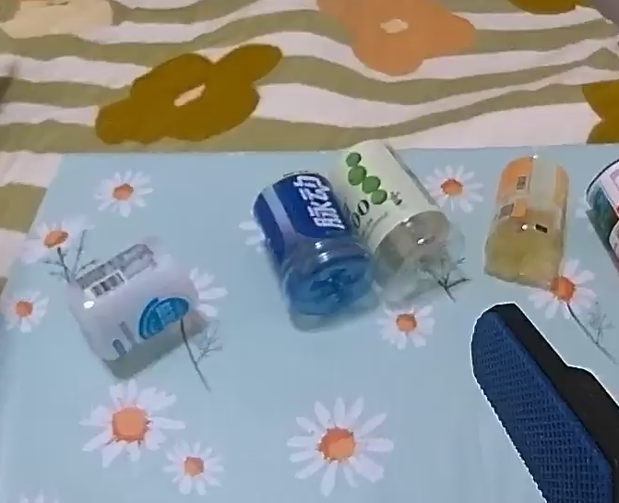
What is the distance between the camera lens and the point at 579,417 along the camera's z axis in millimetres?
79

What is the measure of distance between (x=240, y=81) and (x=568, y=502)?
2.751 ft

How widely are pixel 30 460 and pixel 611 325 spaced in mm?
417

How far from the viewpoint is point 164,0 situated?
1.075 meters

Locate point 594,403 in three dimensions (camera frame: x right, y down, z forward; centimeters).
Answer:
(4.6, 2.6, 8.1)

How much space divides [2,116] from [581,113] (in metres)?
0.906

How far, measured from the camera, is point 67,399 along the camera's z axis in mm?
357

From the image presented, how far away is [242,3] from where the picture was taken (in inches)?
39.51

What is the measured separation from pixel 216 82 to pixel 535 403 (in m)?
0.840

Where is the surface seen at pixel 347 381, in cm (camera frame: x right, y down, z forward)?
(2.6, 8.7, 37.4)

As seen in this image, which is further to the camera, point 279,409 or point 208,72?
point 208,72

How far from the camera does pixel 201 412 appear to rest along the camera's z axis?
0.358m

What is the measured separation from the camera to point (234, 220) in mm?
461

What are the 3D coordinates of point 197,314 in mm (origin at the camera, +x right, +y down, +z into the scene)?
(-79, 46, 405)

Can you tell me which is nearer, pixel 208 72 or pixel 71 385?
pixel 71 385

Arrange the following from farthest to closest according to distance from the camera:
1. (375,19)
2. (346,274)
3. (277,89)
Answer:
(375,19)
(277,89)
(346,274)

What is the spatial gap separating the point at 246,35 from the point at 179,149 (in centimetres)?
28.5

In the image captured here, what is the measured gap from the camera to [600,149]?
1.673ft

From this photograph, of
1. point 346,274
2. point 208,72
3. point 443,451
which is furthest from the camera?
point 208,72

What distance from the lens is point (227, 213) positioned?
0.466 metres

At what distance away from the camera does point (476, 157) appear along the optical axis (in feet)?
1.652

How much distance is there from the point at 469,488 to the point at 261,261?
22.8cm

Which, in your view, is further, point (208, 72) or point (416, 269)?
point (208, 72)
